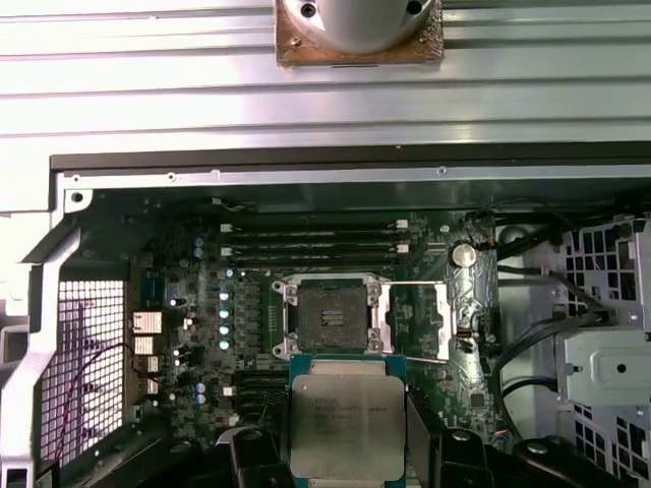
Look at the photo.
Operator: Find the distance between the point at (x=642, y=286) and the camera. [cm]
Robot: About 26.5 cm
Operator: The point at (x=313, y=44) is how far from the camera (cm)?
Robot: About 37.4 cm
Operator: the point at (x=67, y=398) further from lens than the point at (x=153, y=423)
Return a boolean.
Robot: False
Operator: Can you tell how far the point at (x=482, y=359) is from the camera (cm)?
Robot: About 34.2 cm
Operator: What's the distance from my viewpoint to the point at (x=181, y=108) (cm)?
Robot: About 38.3 cm
Operator: So how far is the point at (x=181, y=108) from the point at (x=482, y=359) (cm)?
Robot: About 35.7 cm
Operator: Roughly how far is the point at (x=509, y=409) from the point at (x=153, y=423) in the actual scene (cm)?
Robot: About 30.6 cm
